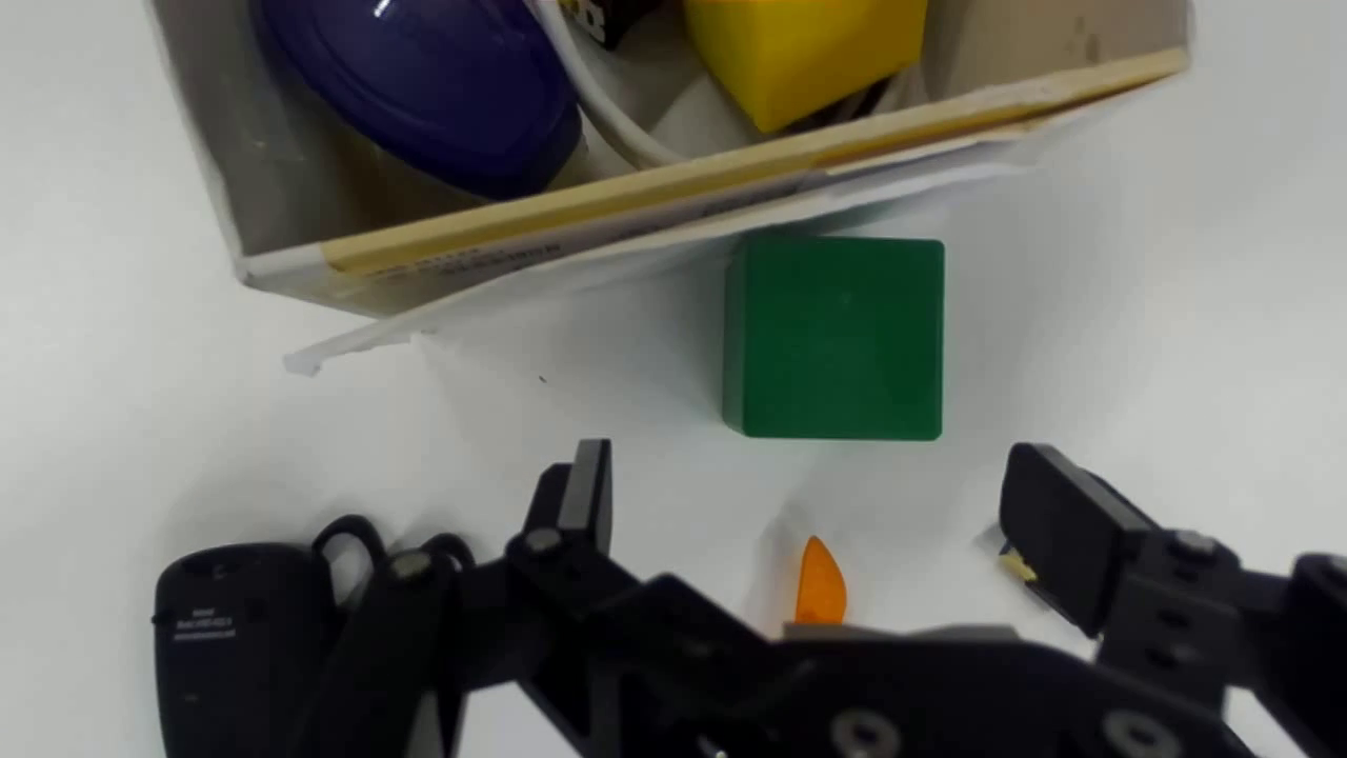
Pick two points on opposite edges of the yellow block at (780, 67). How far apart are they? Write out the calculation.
Actual size ≈ 5.5 cm
Edges: (706, 67), (906, 67)
Size in the image = 906 - 706 = 200 px
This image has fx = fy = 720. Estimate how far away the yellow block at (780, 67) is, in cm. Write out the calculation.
Distance from the camera = focal length · actual size / size in the image = 720 · 5.5 / 200 = 19.8 cm
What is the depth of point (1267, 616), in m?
0.102
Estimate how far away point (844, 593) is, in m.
0.213
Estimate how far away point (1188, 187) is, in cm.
22.9
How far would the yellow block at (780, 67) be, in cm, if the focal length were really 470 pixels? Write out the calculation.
Distance from the camera = focal length · actual size / size in the image = 470 · 5.5 / 200 = 12.9 cm
